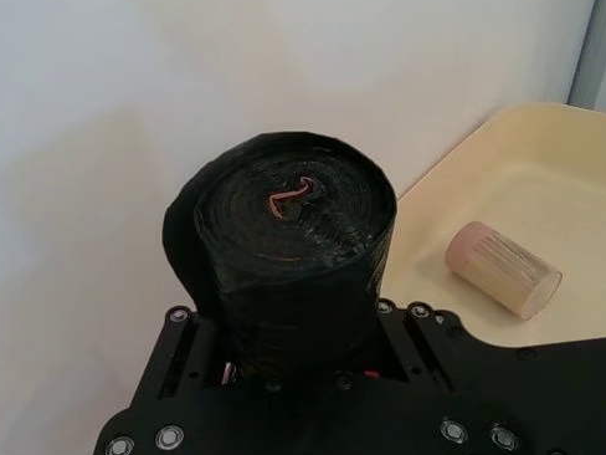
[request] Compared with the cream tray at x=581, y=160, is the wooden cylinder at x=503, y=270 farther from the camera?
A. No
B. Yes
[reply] A. No
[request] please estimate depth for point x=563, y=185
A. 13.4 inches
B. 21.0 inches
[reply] B. 21.0 inches
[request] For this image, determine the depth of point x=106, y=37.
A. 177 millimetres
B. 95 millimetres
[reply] A. 177 millimetres
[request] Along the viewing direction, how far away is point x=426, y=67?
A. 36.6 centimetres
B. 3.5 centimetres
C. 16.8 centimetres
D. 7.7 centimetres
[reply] A. 36.6 centimetres
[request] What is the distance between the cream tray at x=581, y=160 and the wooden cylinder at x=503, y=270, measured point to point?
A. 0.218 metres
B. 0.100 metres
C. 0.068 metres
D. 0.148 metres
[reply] A. 0.218 metres
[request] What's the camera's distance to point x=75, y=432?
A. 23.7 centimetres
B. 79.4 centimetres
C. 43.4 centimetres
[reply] A. 23.7 centimetres
